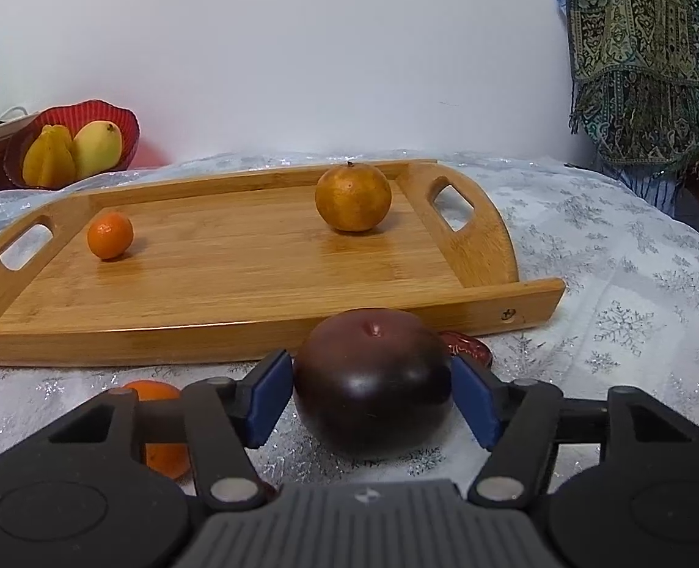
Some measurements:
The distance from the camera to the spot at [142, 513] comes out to 0.051 m.
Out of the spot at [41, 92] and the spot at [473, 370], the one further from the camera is the spot at [41, 92].
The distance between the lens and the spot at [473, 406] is 0.114 m.
